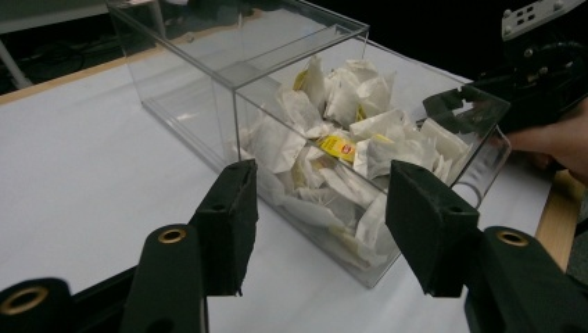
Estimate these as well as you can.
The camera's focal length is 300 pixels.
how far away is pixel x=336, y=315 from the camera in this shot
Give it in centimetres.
20.6 cm.
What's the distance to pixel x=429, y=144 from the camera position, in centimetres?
21.0 cm.
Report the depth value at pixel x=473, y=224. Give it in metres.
0.071 m.
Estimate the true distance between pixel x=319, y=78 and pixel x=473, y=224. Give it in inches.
8.2 in.
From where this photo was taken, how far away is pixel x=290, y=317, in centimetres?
20.4 cm.
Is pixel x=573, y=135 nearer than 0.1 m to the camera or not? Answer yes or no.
No.
